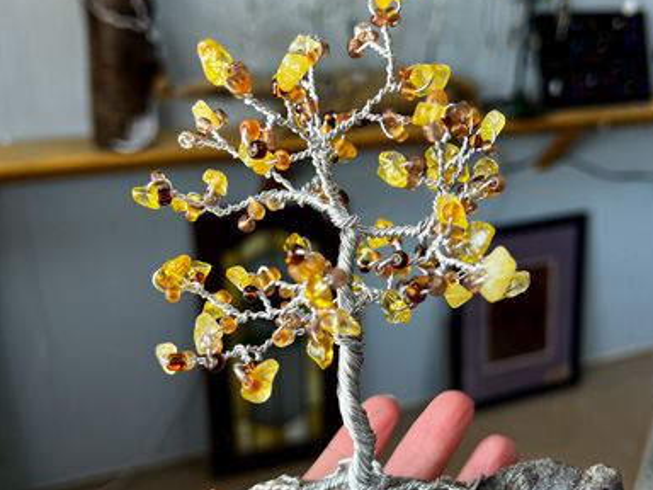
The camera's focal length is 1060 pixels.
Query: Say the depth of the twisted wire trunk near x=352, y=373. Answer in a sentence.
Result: The camera is separated from the twisted wire trunk near x=352, y=373 by 0.260 m.
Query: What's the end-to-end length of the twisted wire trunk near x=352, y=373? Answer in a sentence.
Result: At full length, the twisted wire trunk near x=352, y=373 measures close to 0.067 m.
